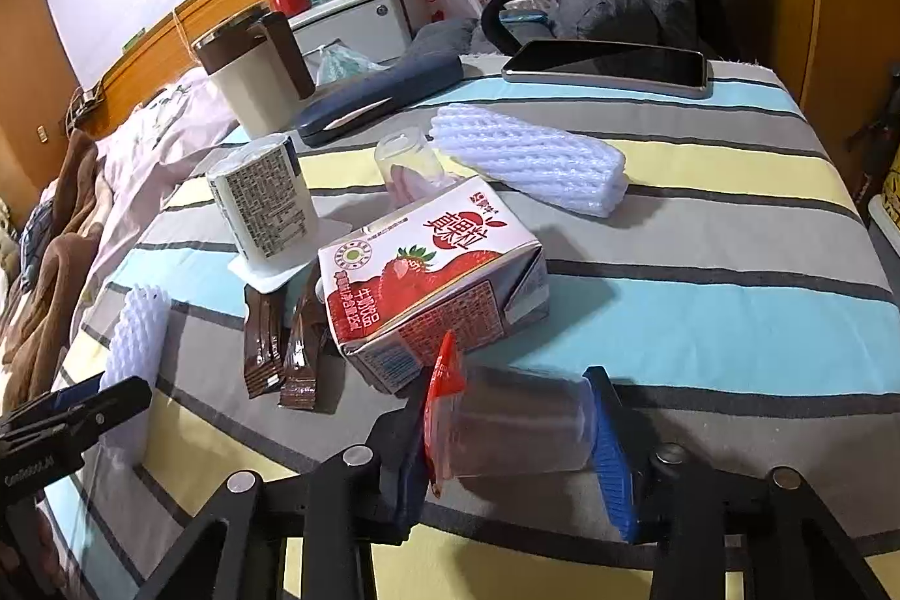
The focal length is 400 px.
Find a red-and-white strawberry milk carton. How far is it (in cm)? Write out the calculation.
Location: (453, 261)
Edge pixels: (332, 333), (530, 232)
Size in pixels = sqrt((530 - 332)^2 + (333 - 232)^2) = 222 px
Physical size: about 6.9 cm
Depth = focal length * physical size / size in pixels = 400 * 6.9 / 222 = 12.4 cm
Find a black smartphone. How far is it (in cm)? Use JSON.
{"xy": [544, 61], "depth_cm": 28.6}
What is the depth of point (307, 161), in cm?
26.9
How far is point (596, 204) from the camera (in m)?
0.160
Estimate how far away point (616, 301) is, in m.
0.143
